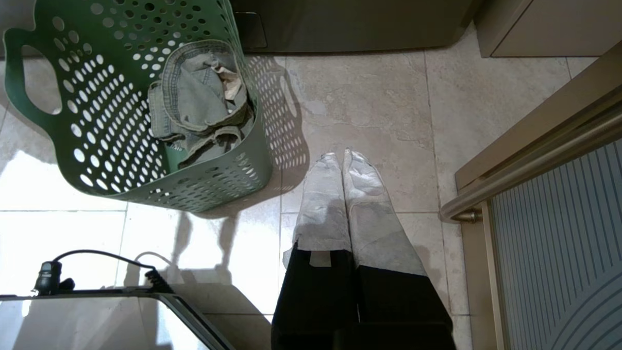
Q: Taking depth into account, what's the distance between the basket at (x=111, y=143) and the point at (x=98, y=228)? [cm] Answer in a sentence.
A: A straight line from the basket at (x=111, y=143) to the point at (x=98, y=228) would be 25.9 cm long.
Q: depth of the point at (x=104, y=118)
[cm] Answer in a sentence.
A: The depth of the point at (x=104, y=118) is 53.9 cm.
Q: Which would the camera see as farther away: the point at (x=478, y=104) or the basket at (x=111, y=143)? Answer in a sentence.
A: Comparing the point at (x=478, y=104) with the basket at (x=111, y=143), the object at greater depth is the point at (x=478, y=104).
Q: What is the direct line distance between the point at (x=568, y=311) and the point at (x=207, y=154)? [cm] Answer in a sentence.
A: The actual distance between the point at (x=568, y=311) and the point at (x=207, y=154) is close to 63.2 cm.
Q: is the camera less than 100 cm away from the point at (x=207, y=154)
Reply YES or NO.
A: YES
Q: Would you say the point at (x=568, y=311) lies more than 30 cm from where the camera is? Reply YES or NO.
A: YES
